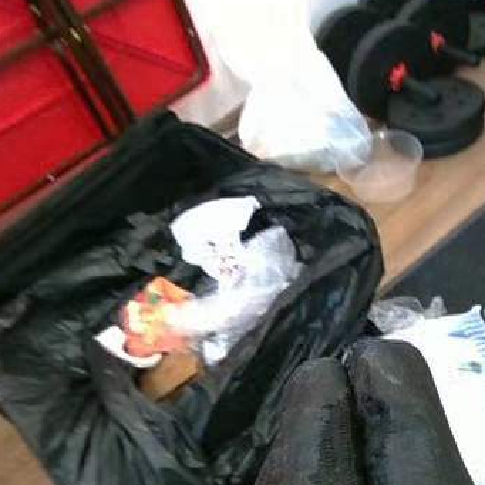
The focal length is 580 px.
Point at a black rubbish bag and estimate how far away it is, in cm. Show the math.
Pixel: (16, 317)
Opposite edges: (43, 463), (248, 154)
Span in pixels = √((248 - 43)² + (463 - 154)²) = 371 px
Actual span ≈ 49.9 cm
Distance from the camera = focal length · actual span / span in pixels = 580 · 49.9 / 371 = 78.0 cm
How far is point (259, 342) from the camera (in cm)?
71.0
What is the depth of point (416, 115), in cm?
119.3
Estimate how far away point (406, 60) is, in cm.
124.3
